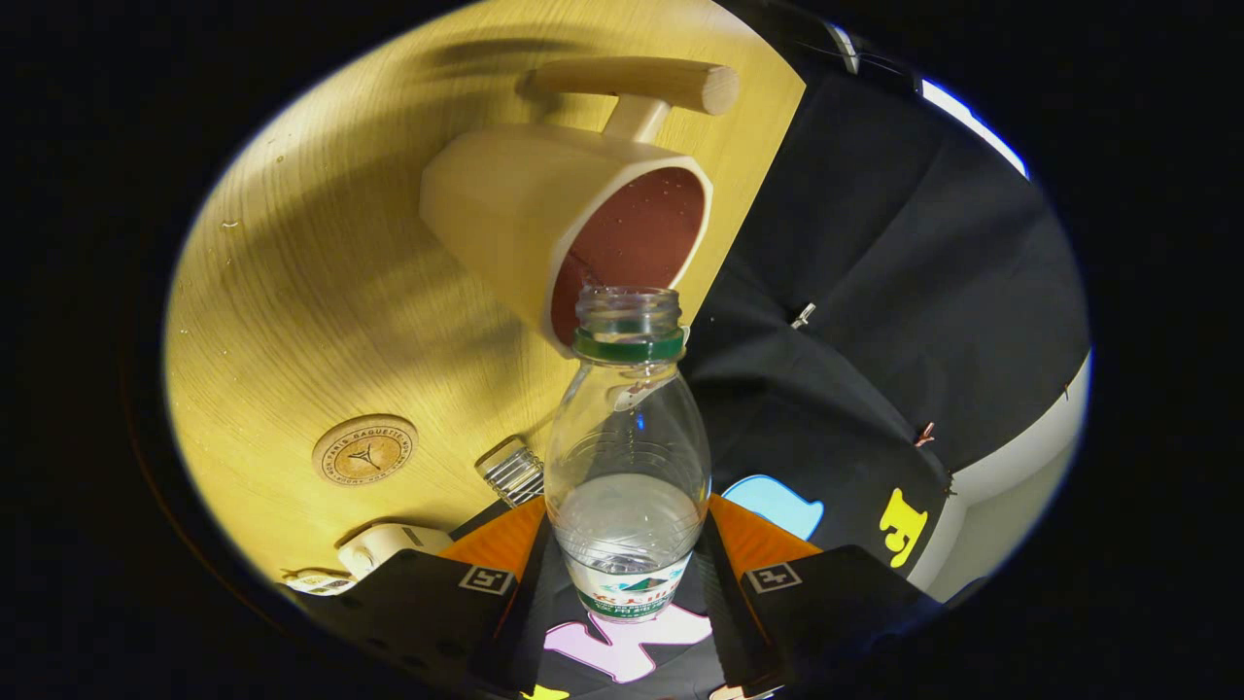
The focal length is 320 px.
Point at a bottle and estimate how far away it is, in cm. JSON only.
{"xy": [628, 484], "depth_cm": 9.1}
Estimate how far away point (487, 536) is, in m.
0.093
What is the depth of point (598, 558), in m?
0.094
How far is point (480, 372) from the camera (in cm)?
24.5
